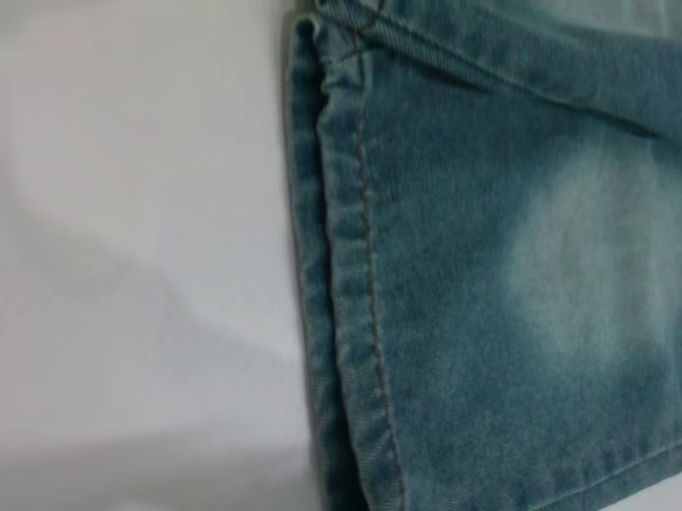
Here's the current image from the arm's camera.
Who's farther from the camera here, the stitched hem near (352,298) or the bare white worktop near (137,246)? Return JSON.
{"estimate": "stitched hem"}

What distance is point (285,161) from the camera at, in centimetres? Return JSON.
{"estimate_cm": 18.8}

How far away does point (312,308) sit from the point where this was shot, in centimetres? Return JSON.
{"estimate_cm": 19.1}

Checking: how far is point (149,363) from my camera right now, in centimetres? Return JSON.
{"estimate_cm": 16.2}

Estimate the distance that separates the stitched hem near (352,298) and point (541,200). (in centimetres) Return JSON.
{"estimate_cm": 10.3}

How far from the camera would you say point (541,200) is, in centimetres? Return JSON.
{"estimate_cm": 25.6}

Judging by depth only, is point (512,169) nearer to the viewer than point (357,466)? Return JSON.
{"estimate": false}

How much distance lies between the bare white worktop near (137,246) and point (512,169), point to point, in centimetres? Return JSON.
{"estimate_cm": 14.6}

